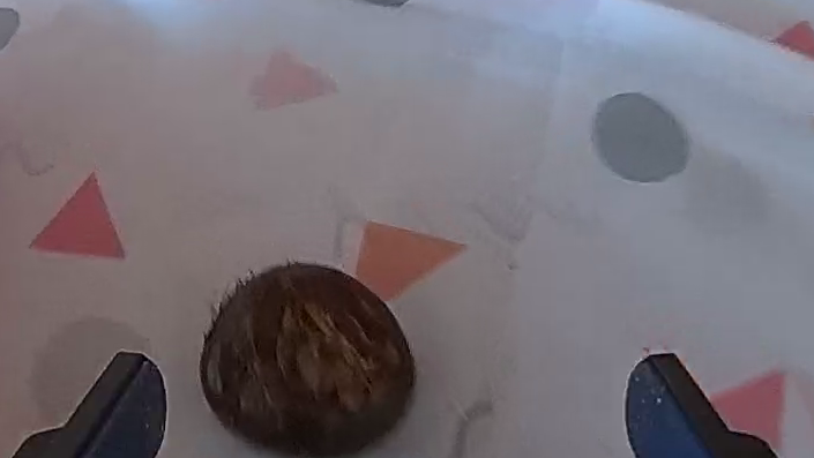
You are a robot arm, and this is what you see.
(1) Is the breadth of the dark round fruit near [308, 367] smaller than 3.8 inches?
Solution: yes
